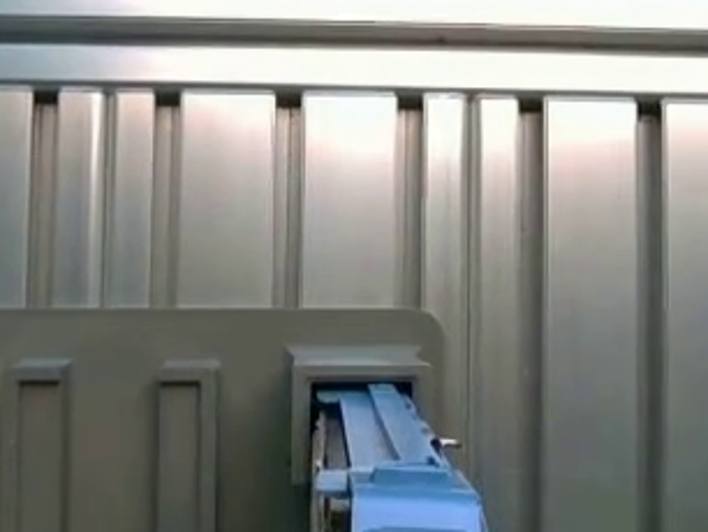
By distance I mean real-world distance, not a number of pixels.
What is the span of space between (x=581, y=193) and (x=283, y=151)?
99 millimetres

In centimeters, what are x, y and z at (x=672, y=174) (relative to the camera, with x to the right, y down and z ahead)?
(10.5, -3.0, 30.4)

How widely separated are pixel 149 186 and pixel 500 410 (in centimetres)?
13.5

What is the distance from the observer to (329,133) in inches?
11.78

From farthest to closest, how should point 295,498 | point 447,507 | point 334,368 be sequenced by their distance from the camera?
point 295,498 → point 334,368 → point 447,507

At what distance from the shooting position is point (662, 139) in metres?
0.30

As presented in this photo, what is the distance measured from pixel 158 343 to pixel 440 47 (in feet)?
0.44

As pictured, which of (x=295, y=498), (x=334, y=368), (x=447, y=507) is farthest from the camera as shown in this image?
(x=295, y=498)

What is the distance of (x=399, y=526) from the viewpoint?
0.370 feet

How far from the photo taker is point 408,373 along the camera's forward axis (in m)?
0.25

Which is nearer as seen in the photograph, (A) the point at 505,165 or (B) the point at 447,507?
(B) the point at 447,507

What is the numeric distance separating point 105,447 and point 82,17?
0.14 m

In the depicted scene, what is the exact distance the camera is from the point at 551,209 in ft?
0.99

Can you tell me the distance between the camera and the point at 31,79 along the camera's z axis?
295 millimetres

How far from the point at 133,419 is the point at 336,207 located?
93 mm

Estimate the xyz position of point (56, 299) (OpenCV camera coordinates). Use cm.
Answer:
(-9.5, 1.1, 29.2)

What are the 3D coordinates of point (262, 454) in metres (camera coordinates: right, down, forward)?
(-0.029, 0.059, 0.287)

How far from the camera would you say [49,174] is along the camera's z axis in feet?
0.97

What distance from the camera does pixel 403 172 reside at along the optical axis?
301mm

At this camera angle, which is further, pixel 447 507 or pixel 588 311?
pixel 588 311

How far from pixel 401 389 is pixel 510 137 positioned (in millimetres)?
97

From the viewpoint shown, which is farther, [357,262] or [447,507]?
[357,262]

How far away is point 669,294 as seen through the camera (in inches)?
11.92
